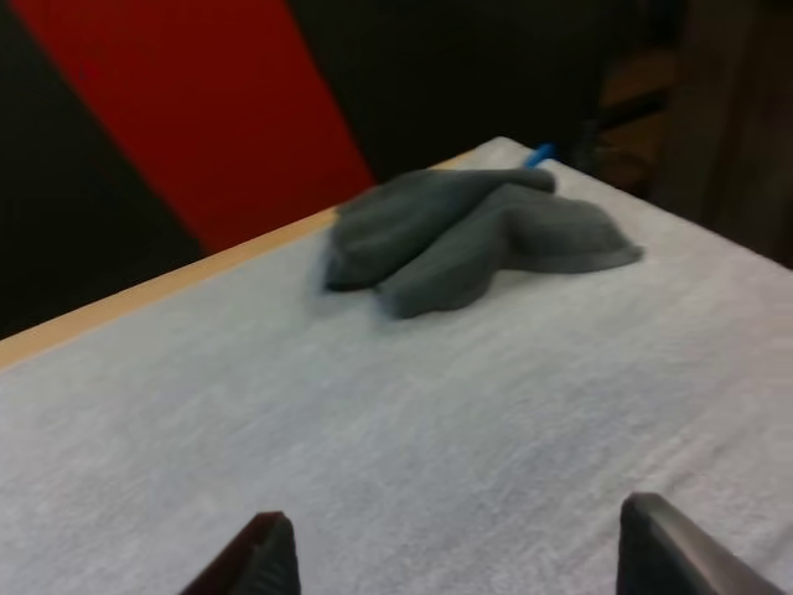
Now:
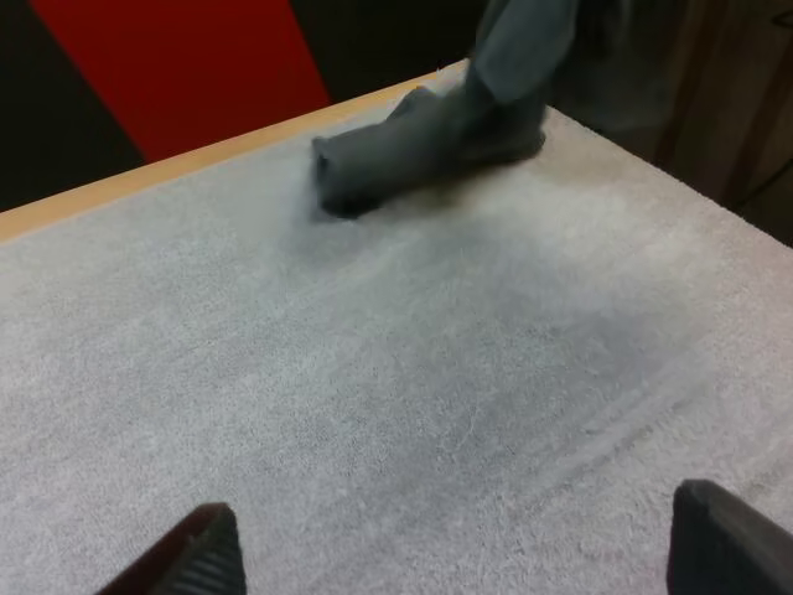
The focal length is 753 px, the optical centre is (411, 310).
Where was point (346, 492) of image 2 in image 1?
[393, 550]
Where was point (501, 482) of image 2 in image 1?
[543, 534]
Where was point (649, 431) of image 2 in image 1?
[692, 477]
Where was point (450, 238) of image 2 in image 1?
[485, 304]
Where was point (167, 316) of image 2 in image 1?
[223, 395]
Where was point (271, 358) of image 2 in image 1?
[319, 427]
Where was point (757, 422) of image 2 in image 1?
out of view
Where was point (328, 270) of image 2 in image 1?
[370, 342]
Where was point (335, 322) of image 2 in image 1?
[377, 390]
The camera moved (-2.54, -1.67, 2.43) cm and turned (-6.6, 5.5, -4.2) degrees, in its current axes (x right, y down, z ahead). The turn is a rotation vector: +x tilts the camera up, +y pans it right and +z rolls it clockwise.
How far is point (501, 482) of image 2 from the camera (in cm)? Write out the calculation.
In image 1: (543, 534)
Lens distortion: small
Corrected for the turn = (543, 534) rotated by (6.6, -5.5, 4.2) degrees = (454, 446)
Parallax in x = 454 - 501 = -47 px
Pixels from centre = 454 - 411 = 43 px
Depth = (focal length × move right - pixels from centre × move ahead) / parallax = (753 × (-2.54) - 43 × 2.43) / (-47) = (-1912.62 - 104.49) / (-47) = -2017.11 / (-47) = 42.9 cm
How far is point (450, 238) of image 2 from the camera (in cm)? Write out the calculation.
In image 1: (485, 304)
Lens distortion: small
Corrected for the turn = (485, 304) rotated by (6.6, -5.5, 4.2) degrees = (416, 220)
Parallax in x = 416 - 450 = -34 px
Pixels from centre = 416 - 411 = 5 px
Depth = (focal length × move right - pixels from centre × move ahead) / parallax = (753 × (-2.54) - 5 × 2.43) / (-34) = (-1912.62 - 12.15) / (-34) = -1924.77 / (-34) = 56.6 cm
